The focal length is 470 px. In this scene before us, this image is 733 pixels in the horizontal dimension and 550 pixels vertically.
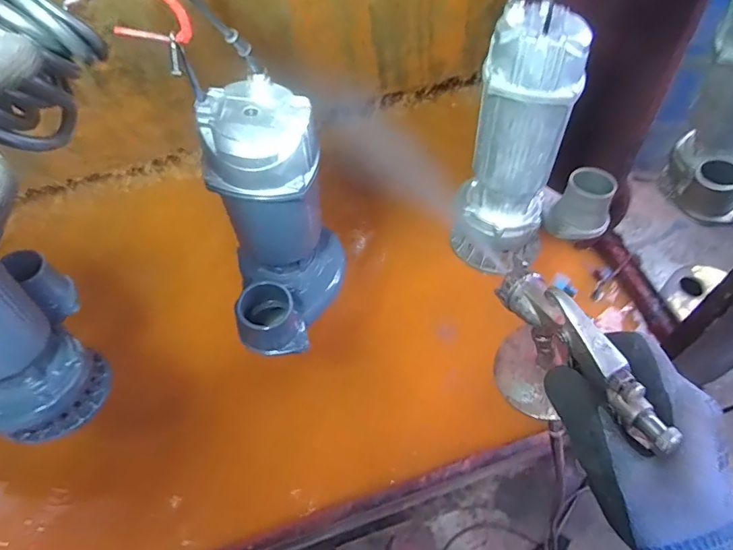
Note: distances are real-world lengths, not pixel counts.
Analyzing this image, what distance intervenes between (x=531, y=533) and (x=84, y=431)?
131.1 centimetres

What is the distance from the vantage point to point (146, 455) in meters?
1.276

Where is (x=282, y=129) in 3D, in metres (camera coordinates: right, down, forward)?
(-0.088, -0.157, 0.521)

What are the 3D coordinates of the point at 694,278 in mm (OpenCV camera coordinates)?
(1082, 9, 1459)

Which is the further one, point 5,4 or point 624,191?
point 624,191

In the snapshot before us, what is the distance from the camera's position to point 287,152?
0.519 meters

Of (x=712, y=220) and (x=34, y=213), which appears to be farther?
(x=34, y=213)

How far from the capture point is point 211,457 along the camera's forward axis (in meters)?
1.268

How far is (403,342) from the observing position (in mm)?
1232

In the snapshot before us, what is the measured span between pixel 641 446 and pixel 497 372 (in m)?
0.138

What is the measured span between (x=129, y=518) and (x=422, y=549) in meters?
0.764

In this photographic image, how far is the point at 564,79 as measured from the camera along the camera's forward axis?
561 mm

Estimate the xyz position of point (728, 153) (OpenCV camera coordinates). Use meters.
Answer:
(0.626, -0.211, 0.758)

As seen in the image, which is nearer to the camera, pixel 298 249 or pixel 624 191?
pixel 298 249

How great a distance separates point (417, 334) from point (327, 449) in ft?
1.273

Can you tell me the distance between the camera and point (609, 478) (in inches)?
9.12

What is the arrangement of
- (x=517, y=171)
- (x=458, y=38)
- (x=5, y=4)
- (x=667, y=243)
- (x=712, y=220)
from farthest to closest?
1. (x=667, y=243)
2. (x=458, y=38)
3. (x=712, y=220)
4. (x=517, y=171)
5. (x=5, y=4)

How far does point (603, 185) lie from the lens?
0.693 m

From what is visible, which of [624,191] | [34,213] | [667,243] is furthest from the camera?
[667,243]

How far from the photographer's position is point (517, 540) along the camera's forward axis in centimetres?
144.7

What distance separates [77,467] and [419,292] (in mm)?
954

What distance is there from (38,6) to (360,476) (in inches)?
46.65

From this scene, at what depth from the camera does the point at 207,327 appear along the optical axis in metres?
1.404
